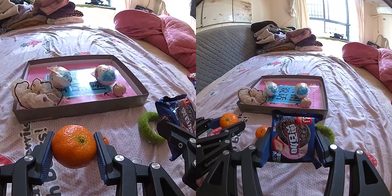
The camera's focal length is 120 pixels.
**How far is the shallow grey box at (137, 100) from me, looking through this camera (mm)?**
275 millimetres

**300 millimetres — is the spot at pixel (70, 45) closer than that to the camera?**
No

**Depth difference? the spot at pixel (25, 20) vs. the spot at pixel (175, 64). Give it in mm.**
274 millimetres

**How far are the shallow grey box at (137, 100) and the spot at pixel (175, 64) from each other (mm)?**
552 millimetres

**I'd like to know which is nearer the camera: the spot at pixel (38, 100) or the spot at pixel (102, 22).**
The spot at pixel (38, 100)

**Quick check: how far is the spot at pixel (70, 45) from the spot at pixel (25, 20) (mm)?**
869 millimetres

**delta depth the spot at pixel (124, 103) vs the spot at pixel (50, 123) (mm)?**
45 millimetres

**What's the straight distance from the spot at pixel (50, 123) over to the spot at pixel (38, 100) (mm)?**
50 millimetres

